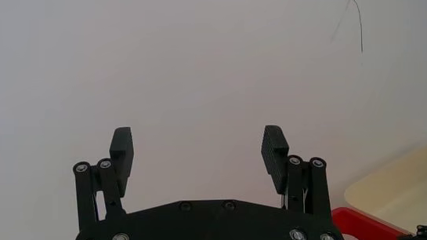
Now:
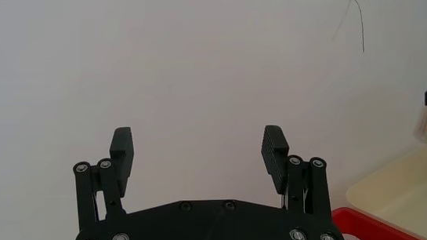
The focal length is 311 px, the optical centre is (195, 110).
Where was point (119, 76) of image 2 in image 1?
[117, 76]
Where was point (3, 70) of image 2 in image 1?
[0, 70]
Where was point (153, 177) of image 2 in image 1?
[152, 177]
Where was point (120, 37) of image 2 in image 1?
[118, 36]
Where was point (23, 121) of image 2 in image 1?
[20, 120]
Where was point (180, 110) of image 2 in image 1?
[178, 110]
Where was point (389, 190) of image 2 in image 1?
[388, 191]
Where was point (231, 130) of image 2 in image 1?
[229, 130]
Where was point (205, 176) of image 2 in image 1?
[203, 176]
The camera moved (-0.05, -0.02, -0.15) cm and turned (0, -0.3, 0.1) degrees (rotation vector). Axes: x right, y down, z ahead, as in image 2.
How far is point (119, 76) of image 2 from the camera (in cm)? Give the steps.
Same point in image 1: (117, 76)
Lens distortion: small
Corrected for the turn = (117, 76) rotated by (0, 0.3, -0.1) degrees = (119, 76)
Parallax in x = 119 − 119 = 0 px, too small to triangulate
Estimated depth ≈ 45.9 cm
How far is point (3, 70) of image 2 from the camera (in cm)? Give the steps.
Same point in image 1: (0, 70)
Lens distortion: small
Corrected for the turn = (0, 70) rotated by (0, 0.3, -0.1) degrees = (2, 70)
Parallax in x = 2 − 3 = -1 px, too small to triangulate
Estimated depth ≈ 40.7 cm
